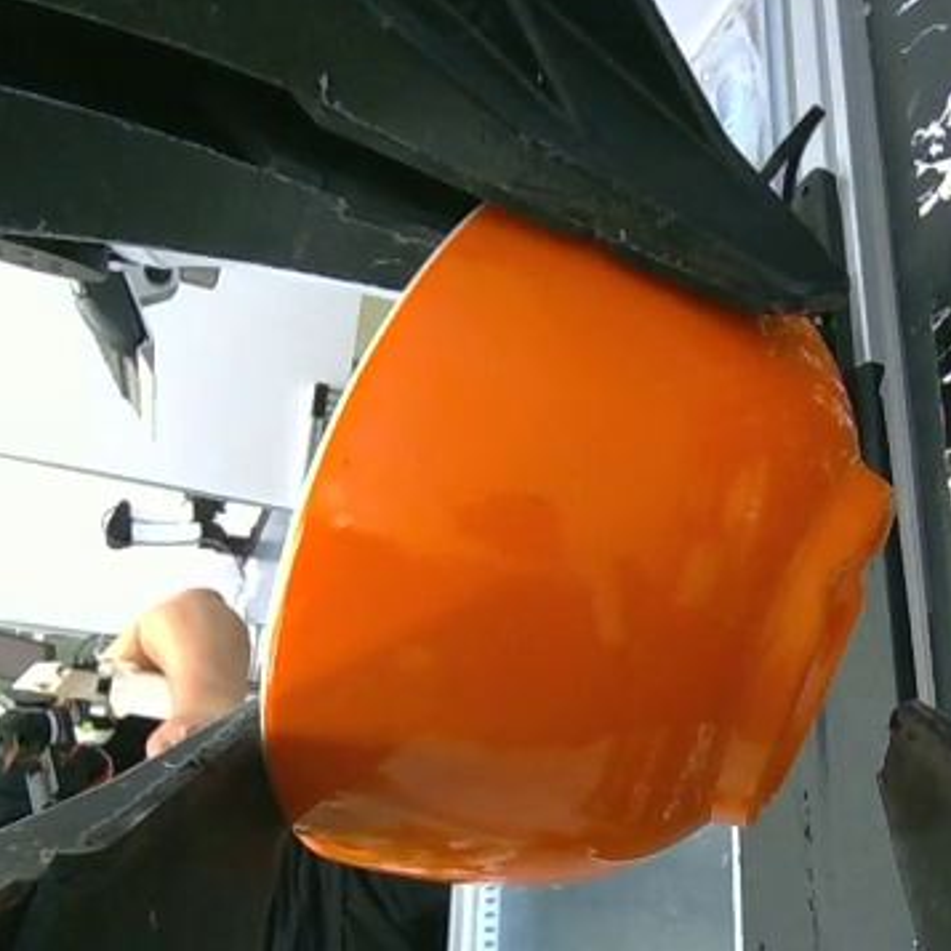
How far to the side of the end effector does the orange bowl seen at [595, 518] lie (centimeters)? Number only. Use signs: + is left. -> -0.1
